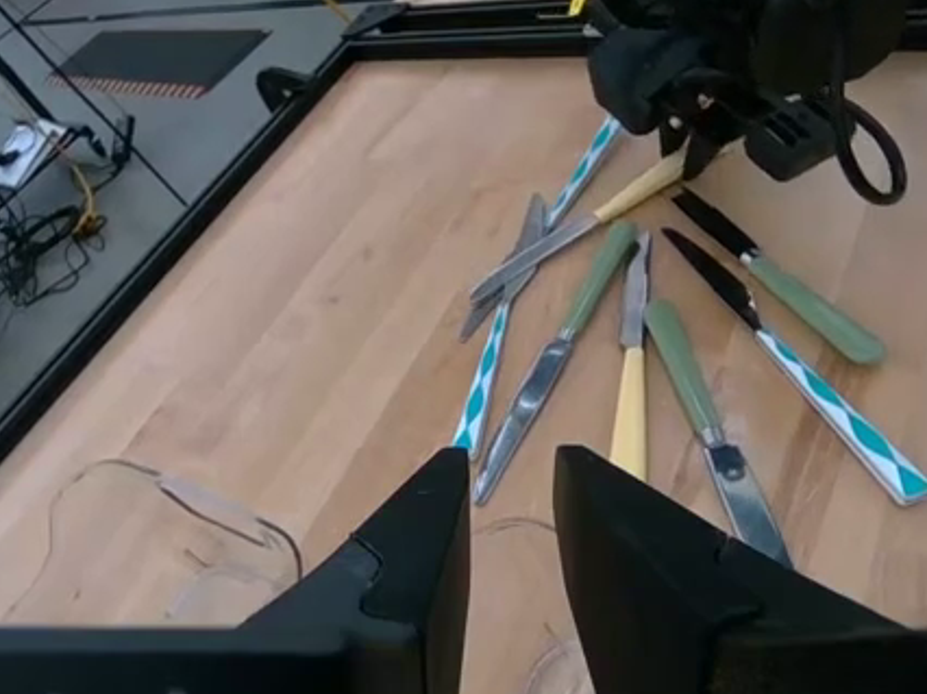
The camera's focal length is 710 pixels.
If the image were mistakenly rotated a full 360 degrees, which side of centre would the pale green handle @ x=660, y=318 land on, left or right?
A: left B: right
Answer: B
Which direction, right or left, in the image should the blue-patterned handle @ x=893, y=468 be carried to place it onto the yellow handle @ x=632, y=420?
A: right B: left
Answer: B
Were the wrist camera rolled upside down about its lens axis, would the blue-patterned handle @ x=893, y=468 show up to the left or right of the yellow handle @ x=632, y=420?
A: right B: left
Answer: B
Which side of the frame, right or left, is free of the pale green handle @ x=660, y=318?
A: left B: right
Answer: A
